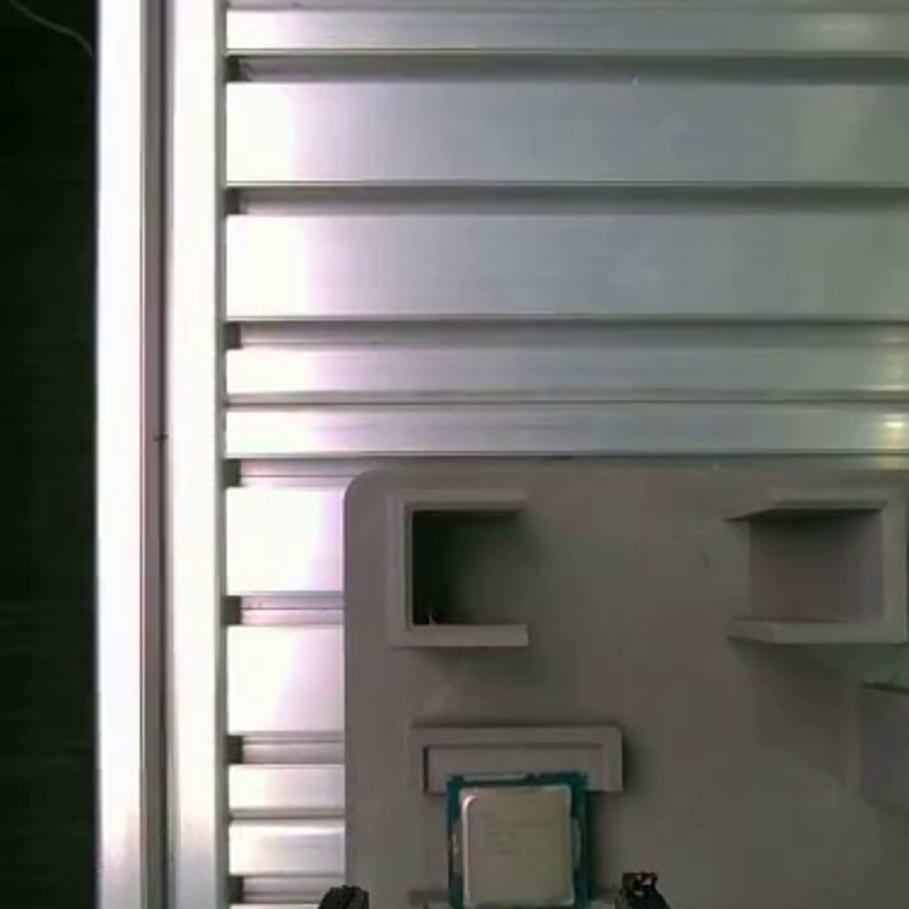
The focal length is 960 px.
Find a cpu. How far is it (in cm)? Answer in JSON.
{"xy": [517, 845], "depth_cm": 25.3}
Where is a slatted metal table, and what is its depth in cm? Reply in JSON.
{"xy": [705, 249], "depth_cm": 28.0}
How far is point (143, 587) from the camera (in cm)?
27.3
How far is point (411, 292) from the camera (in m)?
0.278
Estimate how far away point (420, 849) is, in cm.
26.6
